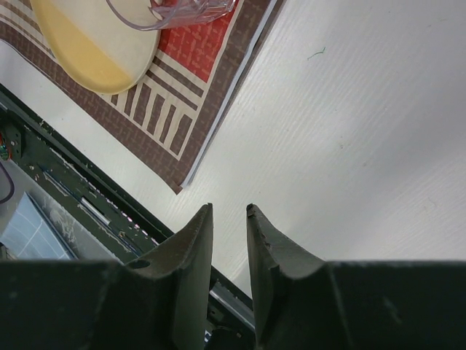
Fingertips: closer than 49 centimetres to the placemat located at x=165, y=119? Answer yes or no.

yes

